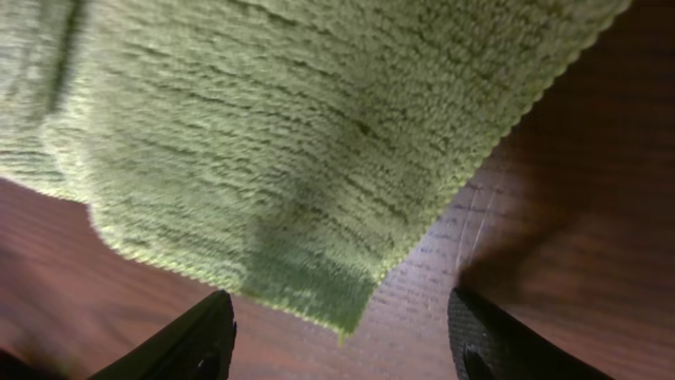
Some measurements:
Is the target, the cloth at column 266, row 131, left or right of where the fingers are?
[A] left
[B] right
[A]
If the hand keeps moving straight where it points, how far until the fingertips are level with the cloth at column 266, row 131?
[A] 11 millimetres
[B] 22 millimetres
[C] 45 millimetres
[A]
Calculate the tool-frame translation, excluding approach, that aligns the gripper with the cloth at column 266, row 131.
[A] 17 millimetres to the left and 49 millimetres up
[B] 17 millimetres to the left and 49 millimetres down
[A]
